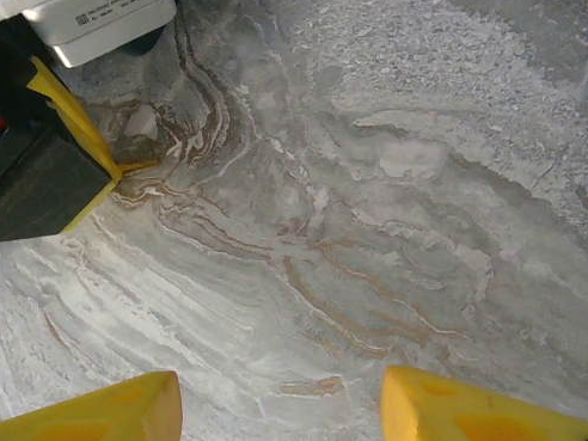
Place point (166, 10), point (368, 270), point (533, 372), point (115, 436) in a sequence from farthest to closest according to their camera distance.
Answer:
point (368, 270)
point (533, 372)
point (166, 10)
point (115, 436)

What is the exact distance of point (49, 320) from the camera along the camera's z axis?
23.0 centimetres

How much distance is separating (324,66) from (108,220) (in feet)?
0.416

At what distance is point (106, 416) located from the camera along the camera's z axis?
0.072m

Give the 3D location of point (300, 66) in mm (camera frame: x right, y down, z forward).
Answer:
(3, -66, 200)

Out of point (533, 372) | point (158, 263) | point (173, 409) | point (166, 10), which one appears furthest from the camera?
point (158, 263)

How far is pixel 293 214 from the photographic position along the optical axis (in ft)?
0.620

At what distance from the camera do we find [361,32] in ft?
0.629

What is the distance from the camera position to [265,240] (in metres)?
0.191

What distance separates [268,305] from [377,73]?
10.2 cm

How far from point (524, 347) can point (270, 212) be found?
10.3cm

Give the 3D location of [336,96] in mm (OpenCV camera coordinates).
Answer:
(17, -51, 191)

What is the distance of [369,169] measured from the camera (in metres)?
0.180

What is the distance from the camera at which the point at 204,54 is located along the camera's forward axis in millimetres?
222

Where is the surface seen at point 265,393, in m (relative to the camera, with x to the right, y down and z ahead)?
(-0.011, 0.067, 0.180)

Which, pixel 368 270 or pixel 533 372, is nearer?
pixel 533 372

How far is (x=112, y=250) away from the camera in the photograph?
222 millimetres

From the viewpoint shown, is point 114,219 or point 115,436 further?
point 114,219

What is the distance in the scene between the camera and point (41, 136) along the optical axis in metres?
0.149

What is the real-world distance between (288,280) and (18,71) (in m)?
0.121

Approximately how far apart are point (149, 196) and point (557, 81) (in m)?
0.172

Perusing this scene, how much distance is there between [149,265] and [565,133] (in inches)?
6.80

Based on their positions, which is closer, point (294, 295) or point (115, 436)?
point (115, 436)
